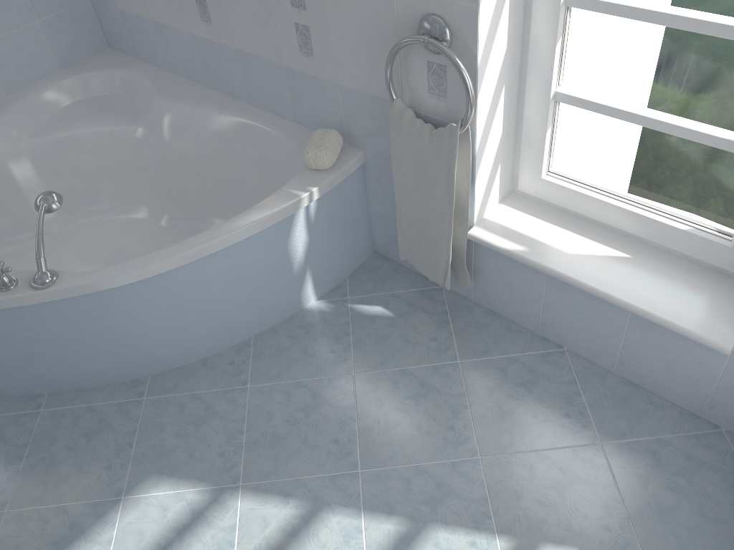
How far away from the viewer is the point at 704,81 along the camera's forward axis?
1435mm

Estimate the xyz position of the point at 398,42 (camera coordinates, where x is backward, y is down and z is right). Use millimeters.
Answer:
(-1637, -599, 82)

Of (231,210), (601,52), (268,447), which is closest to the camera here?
(601,52)

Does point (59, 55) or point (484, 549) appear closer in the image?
point (484, 549)

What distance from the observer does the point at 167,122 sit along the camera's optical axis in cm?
246

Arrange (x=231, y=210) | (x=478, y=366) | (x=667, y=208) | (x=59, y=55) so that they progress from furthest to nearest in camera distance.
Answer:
1. (x=59, y=55)
2. (x=231, y=210)
3. (x=478, y=366)
4. (x=667, y=208)

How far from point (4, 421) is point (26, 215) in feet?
3.08

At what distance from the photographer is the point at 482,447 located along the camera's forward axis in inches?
69.7

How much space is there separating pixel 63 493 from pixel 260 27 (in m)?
1.54

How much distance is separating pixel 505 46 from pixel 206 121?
123cm

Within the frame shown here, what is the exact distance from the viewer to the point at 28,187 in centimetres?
256

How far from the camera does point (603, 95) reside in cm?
162

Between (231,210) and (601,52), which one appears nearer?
(601,52)

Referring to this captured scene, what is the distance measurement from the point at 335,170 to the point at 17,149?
139 centimetres

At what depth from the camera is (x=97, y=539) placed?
5.55 feet

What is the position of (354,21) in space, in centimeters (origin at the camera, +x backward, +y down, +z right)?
(-176, -71, -3)

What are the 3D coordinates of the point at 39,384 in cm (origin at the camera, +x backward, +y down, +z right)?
(-203, 35, -105)

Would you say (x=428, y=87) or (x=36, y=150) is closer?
(x=428, y=87)

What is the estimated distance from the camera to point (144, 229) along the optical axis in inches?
102

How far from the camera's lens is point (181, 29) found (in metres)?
2.39

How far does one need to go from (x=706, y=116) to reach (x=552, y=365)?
827 mm

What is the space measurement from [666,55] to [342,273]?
123 cm

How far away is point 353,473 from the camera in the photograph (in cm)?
176
